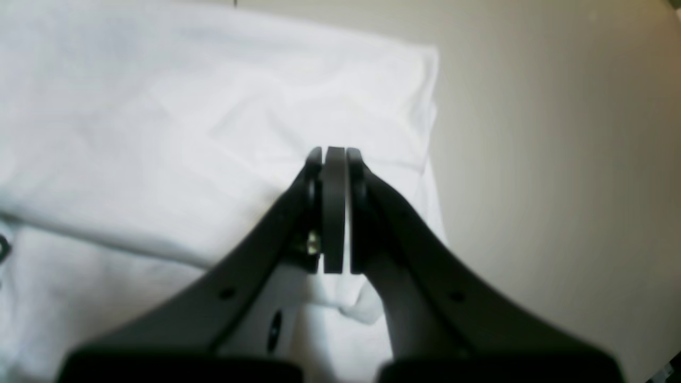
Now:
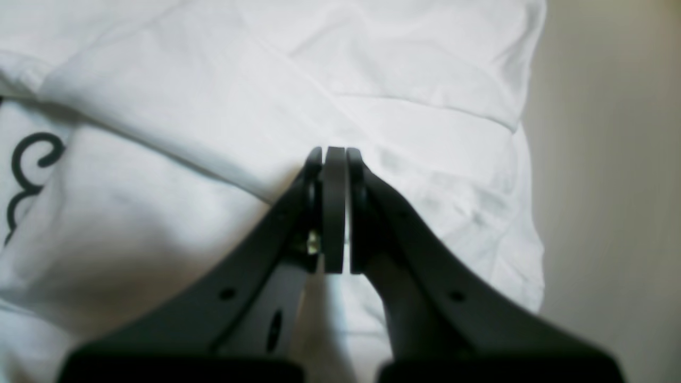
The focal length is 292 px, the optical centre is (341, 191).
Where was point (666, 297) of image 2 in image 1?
[574, 289]
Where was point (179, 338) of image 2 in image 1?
on the gripper
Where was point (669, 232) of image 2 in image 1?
[568, 224]
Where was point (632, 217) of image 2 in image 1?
[526, 216]
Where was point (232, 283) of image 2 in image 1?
on the gripper
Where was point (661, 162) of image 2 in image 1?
[552, 158]
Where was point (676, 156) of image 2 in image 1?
[568, 150]
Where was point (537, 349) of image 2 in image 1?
on the gripper
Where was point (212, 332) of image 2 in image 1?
on the gripper
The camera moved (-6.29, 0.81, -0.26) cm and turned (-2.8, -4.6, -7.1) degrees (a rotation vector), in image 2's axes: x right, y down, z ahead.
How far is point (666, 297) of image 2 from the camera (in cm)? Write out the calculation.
In image 1: (574, 289)
Lens distortion: too large to triangulate
Depth ≈ 23.5 cm
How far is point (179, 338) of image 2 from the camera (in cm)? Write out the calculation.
In image 1: it moves with the camera, so can't triangulate
Depth ≈ 4.8 cm
